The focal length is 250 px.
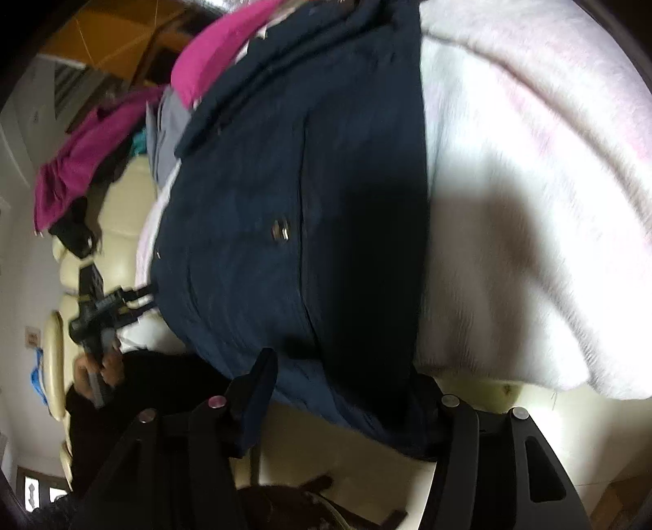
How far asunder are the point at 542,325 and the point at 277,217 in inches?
5.98

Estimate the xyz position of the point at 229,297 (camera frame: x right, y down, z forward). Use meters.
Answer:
(-0.079, 0.009, 0.188)

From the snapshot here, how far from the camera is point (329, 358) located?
0.125m

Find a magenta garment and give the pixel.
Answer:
(216, 53)

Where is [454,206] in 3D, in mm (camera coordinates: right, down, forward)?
(53, -33, 93)

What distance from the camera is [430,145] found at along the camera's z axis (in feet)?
0.340

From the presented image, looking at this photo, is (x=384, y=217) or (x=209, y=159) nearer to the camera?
(x=384, y=217)

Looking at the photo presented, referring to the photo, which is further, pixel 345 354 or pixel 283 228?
pixel 283 228

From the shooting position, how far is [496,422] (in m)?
0.063

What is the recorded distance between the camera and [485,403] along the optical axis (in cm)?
9.1

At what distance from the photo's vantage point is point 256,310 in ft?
0.541

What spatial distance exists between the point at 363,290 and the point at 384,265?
1.5 centimetres

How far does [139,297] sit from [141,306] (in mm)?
19

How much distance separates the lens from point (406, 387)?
94 mm

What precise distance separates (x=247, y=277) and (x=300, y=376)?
0.077 m

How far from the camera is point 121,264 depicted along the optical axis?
64.0cm

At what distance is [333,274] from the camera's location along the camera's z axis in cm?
12.2

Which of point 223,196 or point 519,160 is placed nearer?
point 519,160
